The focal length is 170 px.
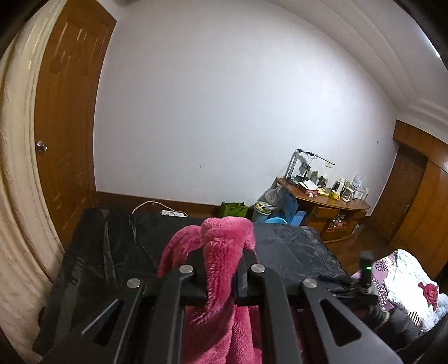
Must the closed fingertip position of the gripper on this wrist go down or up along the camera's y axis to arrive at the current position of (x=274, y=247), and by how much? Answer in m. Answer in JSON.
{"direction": "down", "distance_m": 0.228}

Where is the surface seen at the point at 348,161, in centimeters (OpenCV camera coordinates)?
(197.8, -44.0, 212.5)

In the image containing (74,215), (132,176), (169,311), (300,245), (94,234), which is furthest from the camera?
(132,176)

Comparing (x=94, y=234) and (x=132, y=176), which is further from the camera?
(x=132, y=176)

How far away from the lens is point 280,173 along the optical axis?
1.99 metres

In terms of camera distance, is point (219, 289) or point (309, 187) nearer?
point (219, 289)

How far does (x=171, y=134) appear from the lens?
158.1cm

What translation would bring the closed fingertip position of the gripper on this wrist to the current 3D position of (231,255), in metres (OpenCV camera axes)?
(0.006, -0.001, -0.045)

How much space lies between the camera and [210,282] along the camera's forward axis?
2.93 inches

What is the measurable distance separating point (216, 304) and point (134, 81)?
1799 millimetres

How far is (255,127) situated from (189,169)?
81.4 cm

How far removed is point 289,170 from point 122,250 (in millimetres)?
1928

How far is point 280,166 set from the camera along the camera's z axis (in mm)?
1949

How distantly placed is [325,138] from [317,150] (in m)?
0.22

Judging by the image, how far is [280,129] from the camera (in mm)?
1738

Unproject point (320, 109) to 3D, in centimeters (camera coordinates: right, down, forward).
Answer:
(120.3, -98.2, 168.6)

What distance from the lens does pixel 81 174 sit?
128.3 centimetres

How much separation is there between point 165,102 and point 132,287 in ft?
5.53

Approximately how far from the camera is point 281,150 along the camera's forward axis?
1.86m

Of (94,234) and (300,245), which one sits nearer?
(94,234)

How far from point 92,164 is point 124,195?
0.54 meters

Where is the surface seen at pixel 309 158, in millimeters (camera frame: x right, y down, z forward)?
(1119, -390, 1961)

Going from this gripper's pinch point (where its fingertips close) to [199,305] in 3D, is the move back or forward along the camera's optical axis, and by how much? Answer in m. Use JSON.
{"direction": "back", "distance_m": 0.064}

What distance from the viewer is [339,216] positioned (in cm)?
192.4

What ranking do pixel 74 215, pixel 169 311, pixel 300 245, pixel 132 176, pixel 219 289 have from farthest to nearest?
1. pixel 132 176
2. pixel 74 215
3. pixel 300 245
4. pixel 219 289
5. pixel 169 311

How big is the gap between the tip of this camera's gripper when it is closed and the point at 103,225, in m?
0.67

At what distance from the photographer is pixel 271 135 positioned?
1754 mm
